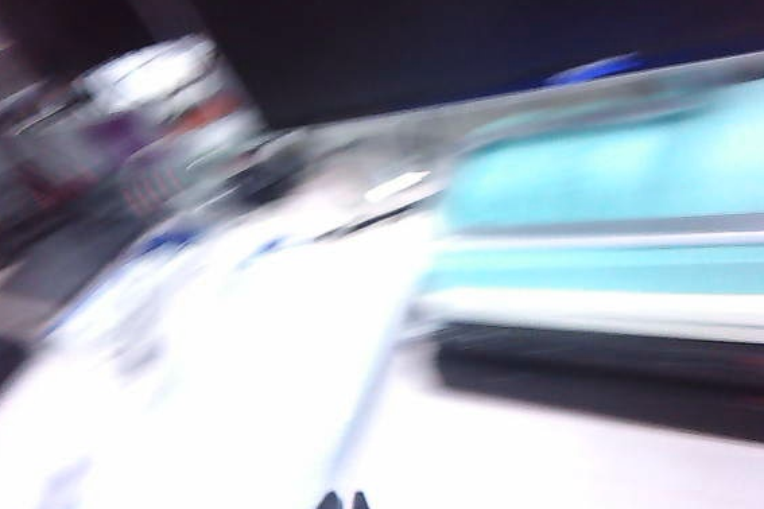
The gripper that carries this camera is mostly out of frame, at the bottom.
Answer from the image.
How far left/right must the TCP travel to sit in line with the books at (643, 278), in cm? Right: 13.9 cm
Tool tip moves 19 cm along its heading. Still short of the books at (643, 278) afterwards? Yes
